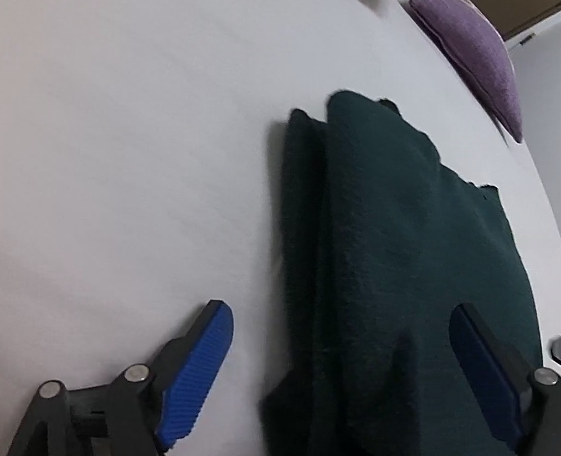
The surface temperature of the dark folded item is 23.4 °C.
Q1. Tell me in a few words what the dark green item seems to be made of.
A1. Soft woven or knitted fabric

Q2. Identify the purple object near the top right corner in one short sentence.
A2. It looks like a pillow or cushion.

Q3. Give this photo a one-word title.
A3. Laundry

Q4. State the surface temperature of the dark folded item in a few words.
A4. 23.4 °C

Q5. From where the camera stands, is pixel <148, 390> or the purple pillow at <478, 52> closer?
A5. pixel <148, 390>

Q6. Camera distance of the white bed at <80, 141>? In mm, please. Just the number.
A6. 107

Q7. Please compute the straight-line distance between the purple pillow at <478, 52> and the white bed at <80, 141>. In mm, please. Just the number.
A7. 767

